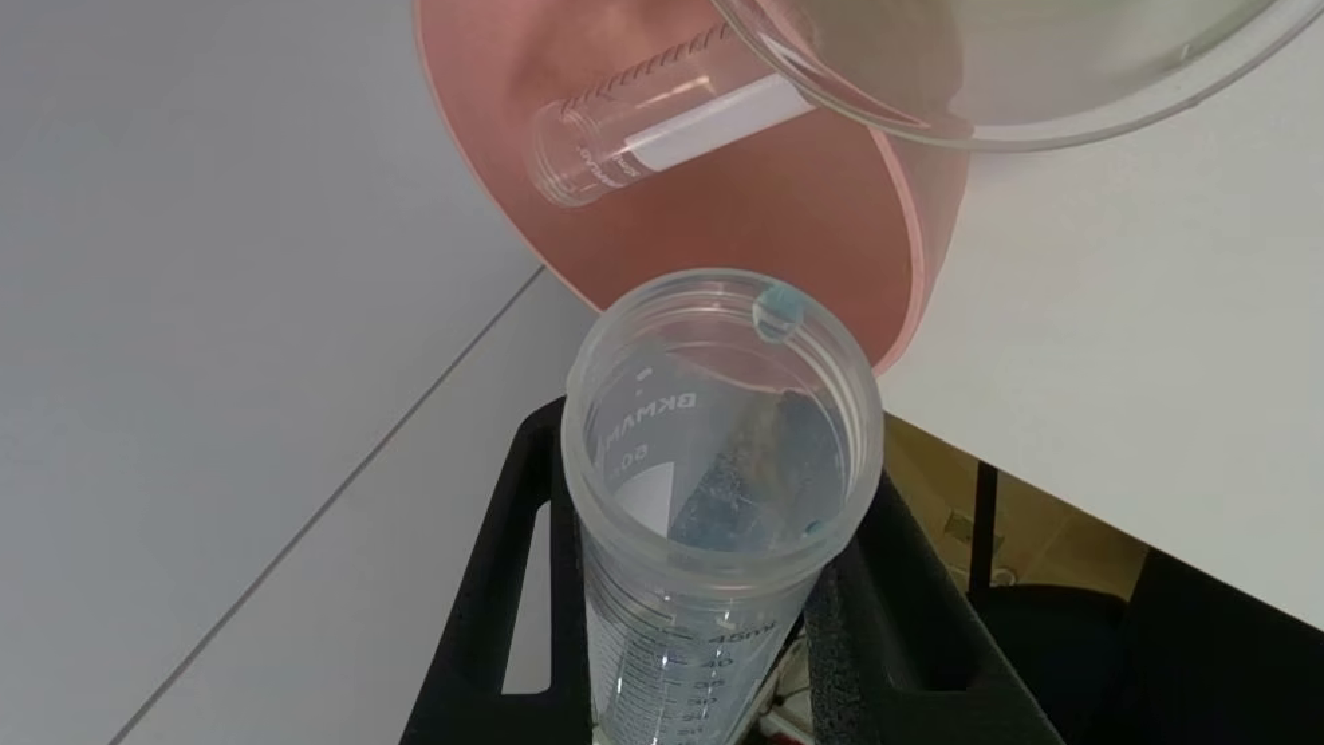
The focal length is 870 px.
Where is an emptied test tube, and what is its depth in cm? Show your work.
Position in the image: (704, 95)
Edges: (639, 63), (680, 162)
Size in the image = √((680 − 639)² + (162 − 63)²) = 107 px
Physical size ≈ 2.7 cm
Distance = focal length × physical size ÷ size in the image = 870 × 2.7 ÷ 107 = 22.0 cm
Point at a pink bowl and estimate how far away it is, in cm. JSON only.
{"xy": [816, 205], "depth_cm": 26.1}
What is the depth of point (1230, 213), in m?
0.21
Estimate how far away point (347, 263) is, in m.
0.33
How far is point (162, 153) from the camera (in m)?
0.25
